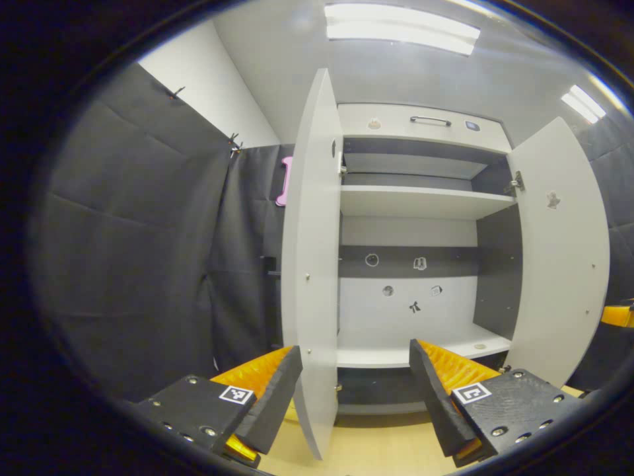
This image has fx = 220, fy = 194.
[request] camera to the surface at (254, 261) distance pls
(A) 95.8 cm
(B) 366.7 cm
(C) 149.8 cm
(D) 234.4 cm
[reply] A
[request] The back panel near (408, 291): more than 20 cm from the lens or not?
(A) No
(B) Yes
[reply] B
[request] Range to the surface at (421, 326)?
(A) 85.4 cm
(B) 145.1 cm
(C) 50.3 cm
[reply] C
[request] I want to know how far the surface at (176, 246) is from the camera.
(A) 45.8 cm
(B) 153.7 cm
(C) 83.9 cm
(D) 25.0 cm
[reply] C
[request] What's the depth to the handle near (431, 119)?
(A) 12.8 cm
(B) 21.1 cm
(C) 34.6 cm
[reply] C
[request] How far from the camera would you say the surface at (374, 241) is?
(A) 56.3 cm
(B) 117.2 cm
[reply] A
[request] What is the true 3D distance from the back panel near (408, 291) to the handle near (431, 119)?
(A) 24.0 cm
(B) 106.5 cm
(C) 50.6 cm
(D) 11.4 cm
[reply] C
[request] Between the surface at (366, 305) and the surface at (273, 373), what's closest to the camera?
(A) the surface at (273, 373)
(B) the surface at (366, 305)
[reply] A
